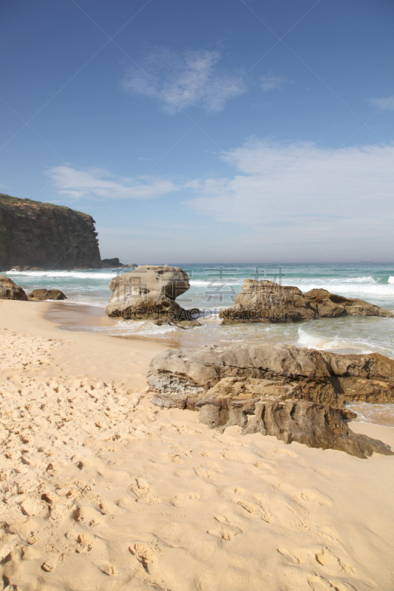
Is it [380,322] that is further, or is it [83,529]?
[380,322]

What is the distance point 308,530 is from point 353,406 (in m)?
2.75

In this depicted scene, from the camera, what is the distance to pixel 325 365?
13.8ft

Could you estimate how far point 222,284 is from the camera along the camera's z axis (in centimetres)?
2853

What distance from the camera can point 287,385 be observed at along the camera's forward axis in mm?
3873

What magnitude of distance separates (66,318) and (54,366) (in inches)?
262

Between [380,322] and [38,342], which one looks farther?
[380,322]

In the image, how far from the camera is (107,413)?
3.62 m

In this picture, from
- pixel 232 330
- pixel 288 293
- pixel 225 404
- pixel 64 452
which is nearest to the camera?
pixel 64 452

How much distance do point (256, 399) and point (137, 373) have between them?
2.31 m

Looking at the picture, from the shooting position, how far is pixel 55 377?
4609 millimetres

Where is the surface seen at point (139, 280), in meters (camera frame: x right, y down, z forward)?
(-2.22, -0.58, 11.35)

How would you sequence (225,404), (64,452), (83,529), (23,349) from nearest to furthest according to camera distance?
(83,529), (64,452), (225,404), (23,349)

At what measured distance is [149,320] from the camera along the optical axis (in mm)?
10766

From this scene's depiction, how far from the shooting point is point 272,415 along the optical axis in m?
3.30

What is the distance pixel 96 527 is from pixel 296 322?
1002 centimetres

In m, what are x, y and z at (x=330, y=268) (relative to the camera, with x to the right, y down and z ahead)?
(23.65, -4.77, 52.19)

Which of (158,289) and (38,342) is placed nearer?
(38,342)

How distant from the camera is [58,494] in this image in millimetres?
2188

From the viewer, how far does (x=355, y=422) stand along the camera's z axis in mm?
3760

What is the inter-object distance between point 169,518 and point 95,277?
1552 inches

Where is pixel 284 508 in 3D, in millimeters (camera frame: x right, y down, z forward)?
(635, 1552, 2148)

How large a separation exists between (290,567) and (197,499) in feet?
2.48
